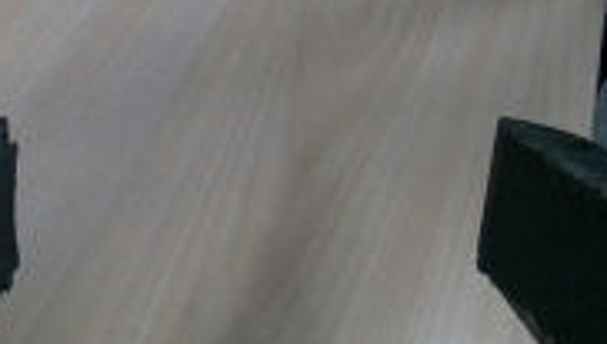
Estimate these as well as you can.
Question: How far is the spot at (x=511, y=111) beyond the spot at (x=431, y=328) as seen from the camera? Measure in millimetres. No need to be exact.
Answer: 40

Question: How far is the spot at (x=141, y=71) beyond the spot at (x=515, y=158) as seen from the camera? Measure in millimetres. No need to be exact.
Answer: 85

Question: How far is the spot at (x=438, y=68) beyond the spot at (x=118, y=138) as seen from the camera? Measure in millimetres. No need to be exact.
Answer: 35

